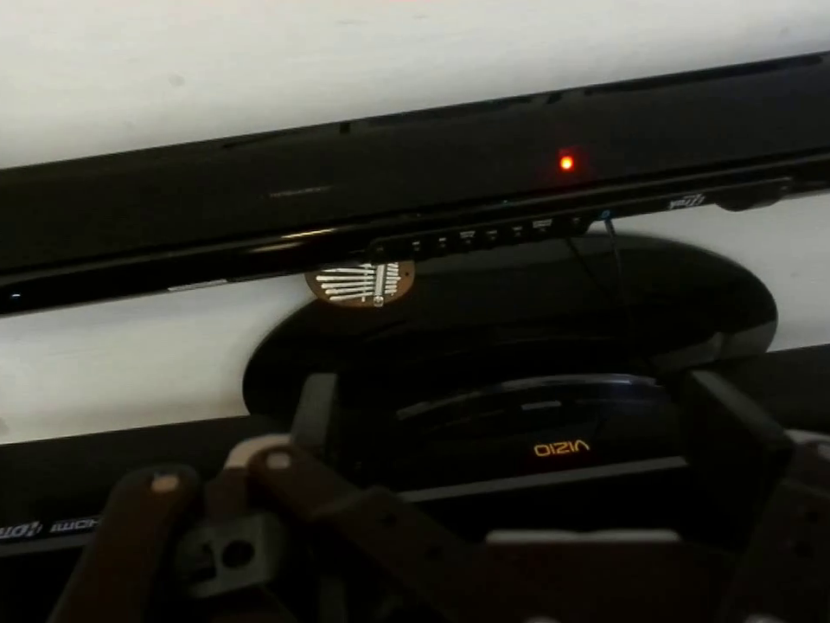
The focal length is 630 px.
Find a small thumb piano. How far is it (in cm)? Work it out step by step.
Pixel: (359, 286)
Endpoints: (311, 289), (412, 282)
Apparent size = √((412 − 311)² + (289 − 282)²) = 101 px
True size ≈ 6.3 cm
Depth = focal length × true size / apparent size = 630 × 6.3 / 101 = 39.3 cm
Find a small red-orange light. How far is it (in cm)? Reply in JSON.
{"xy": [566, 162], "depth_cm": 31.6}
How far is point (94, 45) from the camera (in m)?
0.34
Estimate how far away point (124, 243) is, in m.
0.30
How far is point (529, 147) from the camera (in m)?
0.32
